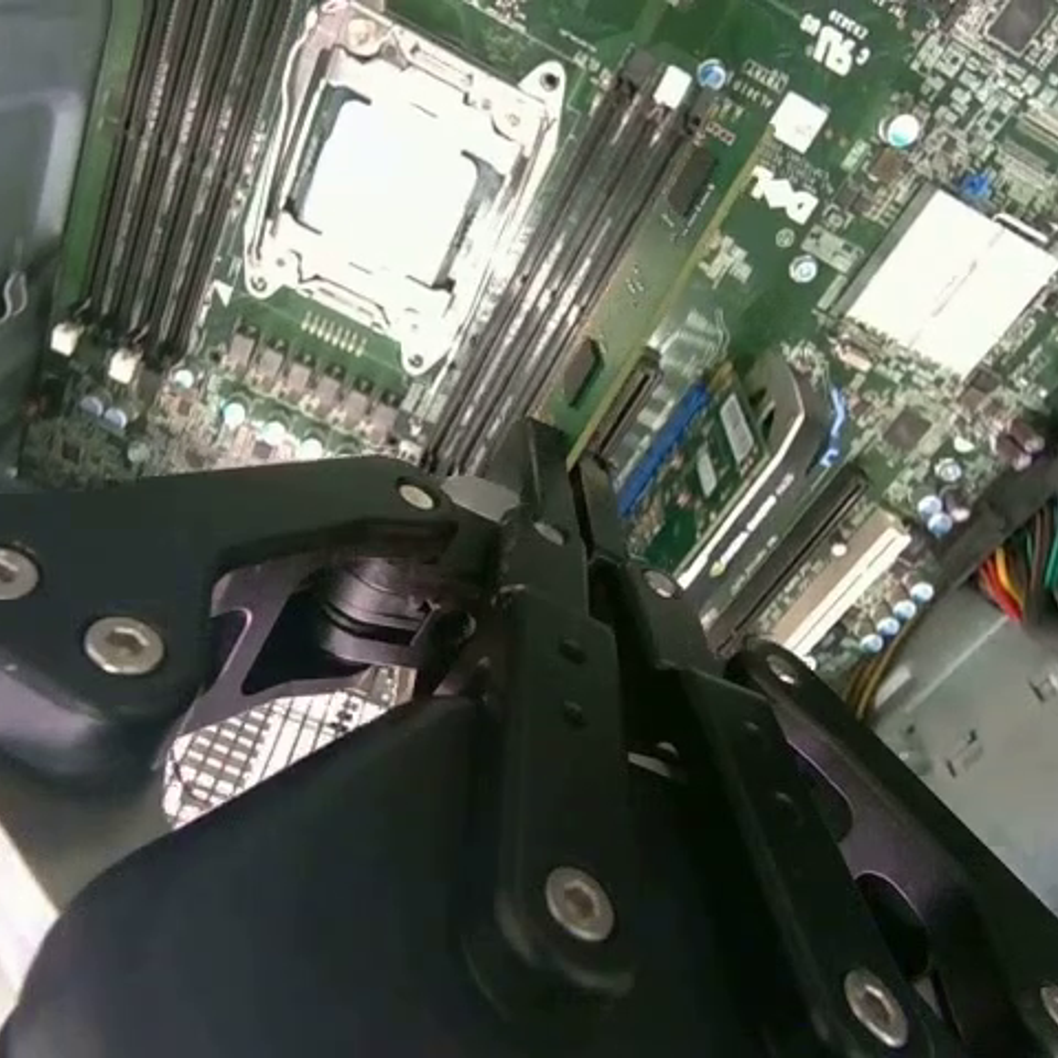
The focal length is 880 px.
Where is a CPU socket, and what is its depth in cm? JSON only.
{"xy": [408, 164], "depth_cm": 25.0}
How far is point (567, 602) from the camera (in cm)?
10.8
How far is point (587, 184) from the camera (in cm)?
25.4
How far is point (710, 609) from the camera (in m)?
0.332
